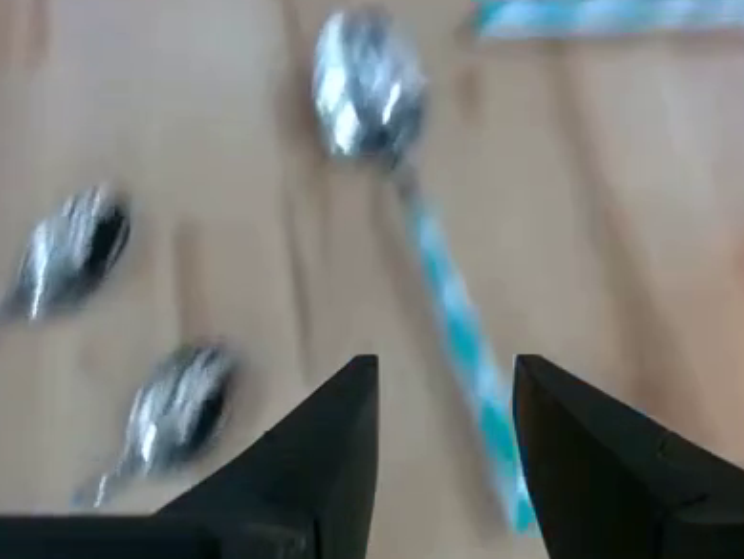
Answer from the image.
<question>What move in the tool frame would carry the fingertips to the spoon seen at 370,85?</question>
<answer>0.9 inches to the left, 1.6 inches up, 6.0 inches forward</answer>
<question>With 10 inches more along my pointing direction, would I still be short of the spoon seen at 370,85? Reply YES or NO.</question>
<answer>NO</answer>
